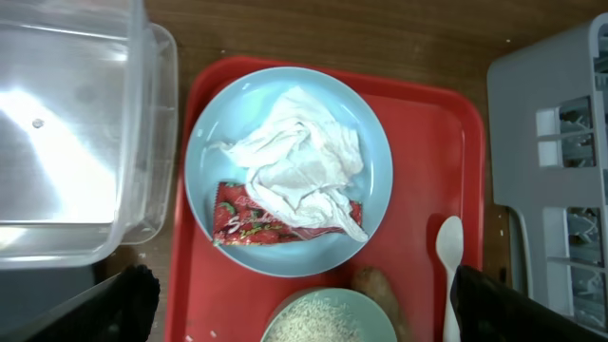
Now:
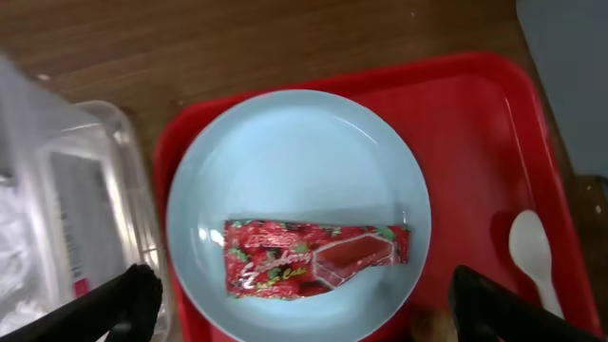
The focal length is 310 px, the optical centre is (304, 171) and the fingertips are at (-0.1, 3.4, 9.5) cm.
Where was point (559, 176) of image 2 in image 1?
[482, 200]
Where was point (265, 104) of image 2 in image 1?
[291, 74]
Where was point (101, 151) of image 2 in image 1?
[153, 66]
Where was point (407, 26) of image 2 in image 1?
[409, 57]
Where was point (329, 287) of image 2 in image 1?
[301, 238]
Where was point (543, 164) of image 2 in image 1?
[475, 189]
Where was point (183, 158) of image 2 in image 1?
[216, 96]
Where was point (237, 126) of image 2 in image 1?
[262, 86]
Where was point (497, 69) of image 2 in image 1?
[463, 110]
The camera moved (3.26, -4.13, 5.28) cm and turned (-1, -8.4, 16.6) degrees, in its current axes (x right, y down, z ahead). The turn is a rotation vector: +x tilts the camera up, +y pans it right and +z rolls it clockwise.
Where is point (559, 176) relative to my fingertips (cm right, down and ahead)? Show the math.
In image 1: (482, 200)
Lens distortion: small
Without the rotation = (482, 200) rotated by (1, 8.4, -16.6) degrees = (548, 133)
Shift in y = 133 − 176 = -43 px
Pixels from centre = 133 − 171 = -38 px
Depth = (focal length × move down − pixels from centre × move ahead) ÷ shift = (310 × (-4.13) − (-38) × 5.28) ÷ (-43) = (-1280.3 − (-200.64)) ÷ (-43) = -1079.66 ÷ (-43) = 25.1 cm
Right of the camera ≈ 21.0 cm
Down from the camera ≈ 0.4 cm
From the fingertips = (right, down, depth) − fingertips = (21.0, 0.4, 25.1) − (-0.1, 3.4, 9.5) = (21.1, -3.0, 15.6) cm
Would the fingertips close on that exact spot? no
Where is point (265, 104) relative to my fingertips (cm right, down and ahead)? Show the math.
In image 1: (291, 74)
Lens distortion: small
Without the rotation = (291, 74) rotated by (1, 8.4, -16.6) degrees = (308, 70)
Shift in x = 308 − 265 = 43 px
Pixels from centre = 308 − 304 = 4 px
Depth = (focal length × move right − pixels from centre × move ahead) ÷ shift = (310 × 3.26 − 4 × 5.28) ÷ 43 = (1010.6 − 21.12) ÷ 43 = 989.48 ÷ 43 = 23.0 cm
Right of the camera = (x − centre x) × depth ÷ focal length = (265 − 304) × 23.0 ÷ 310 = -2.9 cm
Down from the camera = (y − centre y) × depth ÷ focal length = (104 − 171) × 23.0 ÷ 310 = -5.0 cm
From the fingertips = (right, down, depth) − fingertips = (-2.9, -5.0, 23.0) − (-0.1, 3.4, 9.5) = (-2.8, -8.4, 13.5) cm
Would the fingertips close on that exact spot? no
